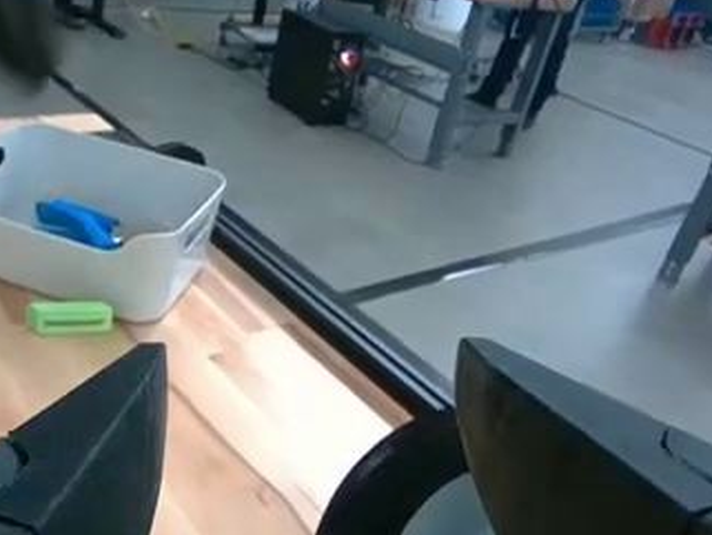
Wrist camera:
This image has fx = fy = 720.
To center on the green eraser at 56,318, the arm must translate left.
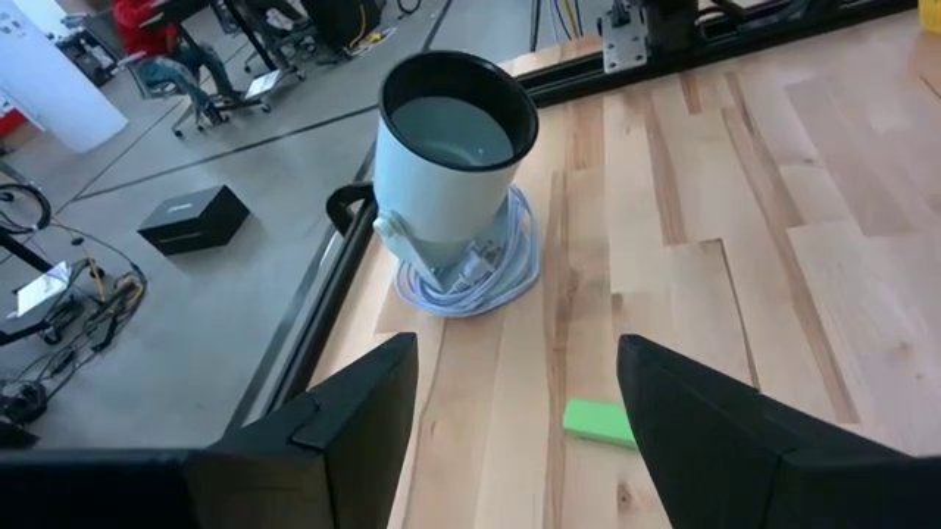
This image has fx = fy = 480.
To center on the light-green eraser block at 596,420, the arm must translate right.
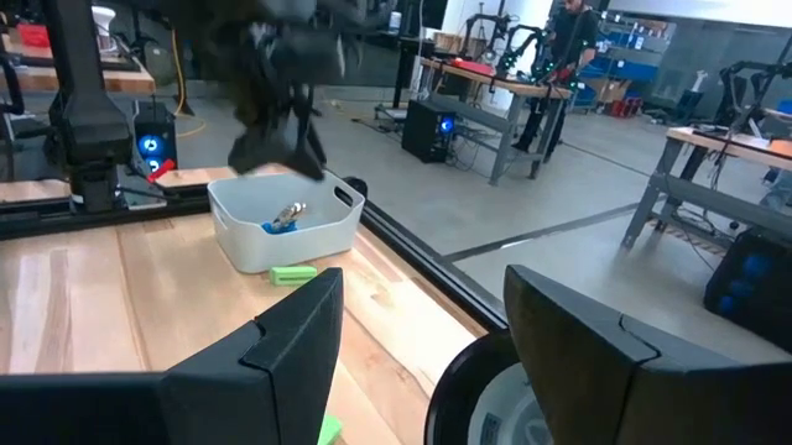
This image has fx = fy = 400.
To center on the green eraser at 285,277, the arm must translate left.
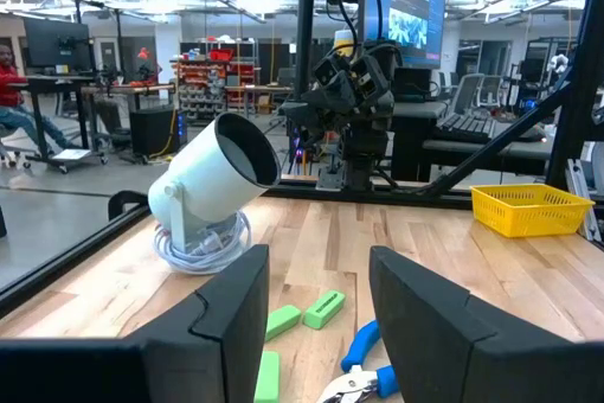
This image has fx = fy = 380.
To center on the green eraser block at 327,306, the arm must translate right.
